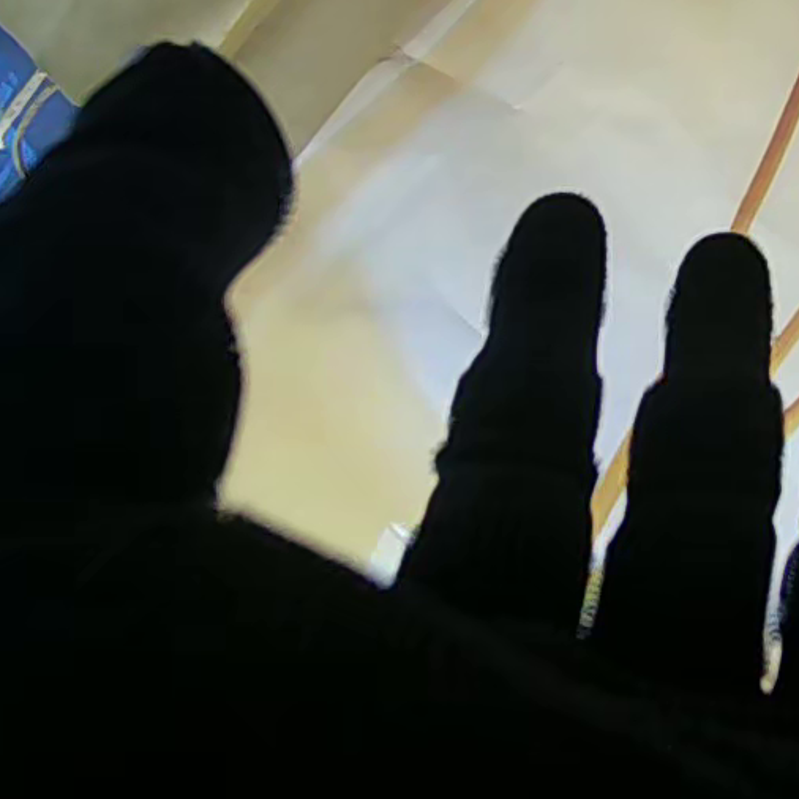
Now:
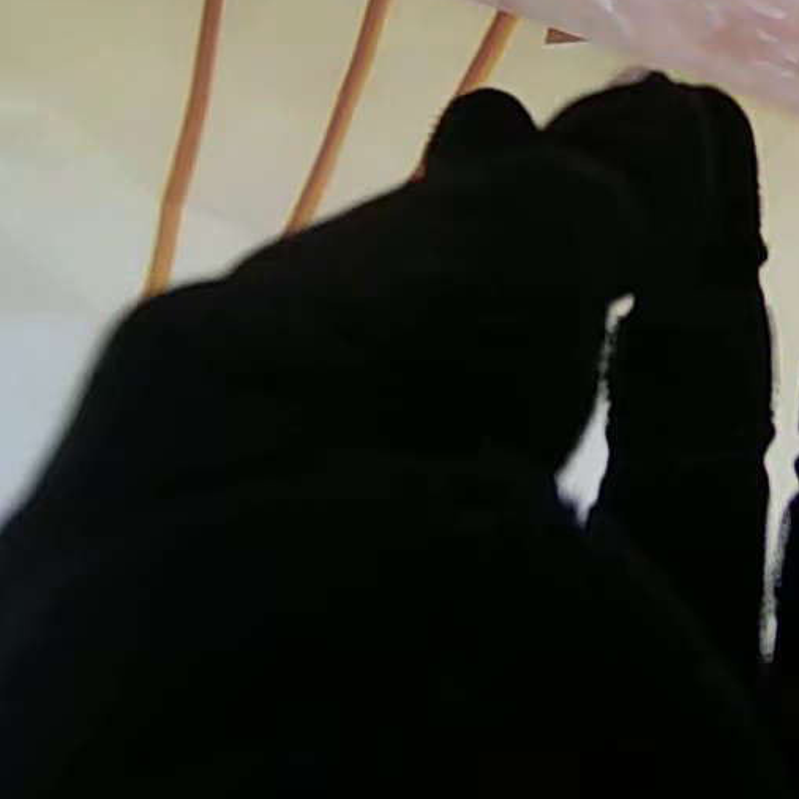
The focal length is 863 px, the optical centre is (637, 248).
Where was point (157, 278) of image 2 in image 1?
hidden
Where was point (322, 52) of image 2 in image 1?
out of view
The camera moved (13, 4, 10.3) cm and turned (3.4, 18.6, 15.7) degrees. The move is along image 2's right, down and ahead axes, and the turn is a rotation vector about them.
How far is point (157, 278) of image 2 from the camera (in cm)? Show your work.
In image 1: hidden, so can't triangulate
Estimated depth ~ 43.7 cm
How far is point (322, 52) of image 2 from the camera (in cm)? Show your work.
In image 1: out of view, so can't triangulate
Estimated depth ~ 43.7 cm
